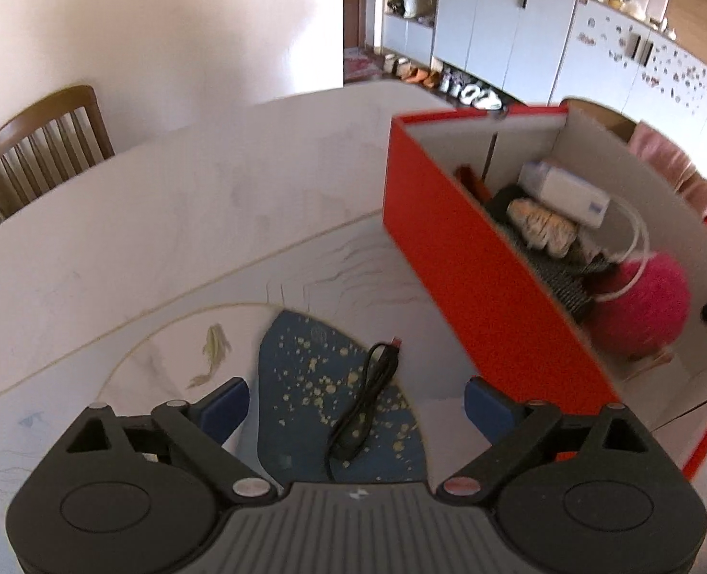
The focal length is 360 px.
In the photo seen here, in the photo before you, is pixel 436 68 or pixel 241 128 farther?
pixel 436 68

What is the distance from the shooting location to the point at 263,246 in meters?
0.300

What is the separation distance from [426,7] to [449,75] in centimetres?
63.6

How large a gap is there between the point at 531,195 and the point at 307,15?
112.3 cm

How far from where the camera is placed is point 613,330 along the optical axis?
0.194 m

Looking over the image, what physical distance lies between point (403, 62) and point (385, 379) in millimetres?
2686

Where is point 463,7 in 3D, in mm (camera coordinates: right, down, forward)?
(685, -1786, 1687)

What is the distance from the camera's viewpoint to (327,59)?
1.100m

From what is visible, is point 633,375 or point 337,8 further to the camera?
point 337,8

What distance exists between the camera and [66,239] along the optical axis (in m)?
0.311

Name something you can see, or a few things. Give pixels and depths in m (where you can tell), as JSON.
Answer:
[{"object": "coiled black cable", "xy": [366, 398]}, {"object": "pale tabletop", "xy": [145, 245], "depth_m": 0.303}]

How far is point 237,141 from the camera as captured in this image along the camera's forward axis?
40.3cm

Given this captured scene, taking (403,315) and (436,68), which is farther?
(436,68)

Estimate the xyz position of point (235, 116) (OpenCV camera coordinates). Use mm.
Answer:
(-165, -239, 442)

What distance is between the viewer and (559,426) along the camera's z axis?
7.8 cm

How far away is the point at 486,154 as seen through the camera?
0.939 feet

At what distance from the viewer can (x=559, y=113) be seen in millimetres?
278

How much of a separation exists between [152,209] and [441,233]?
29.5 cm
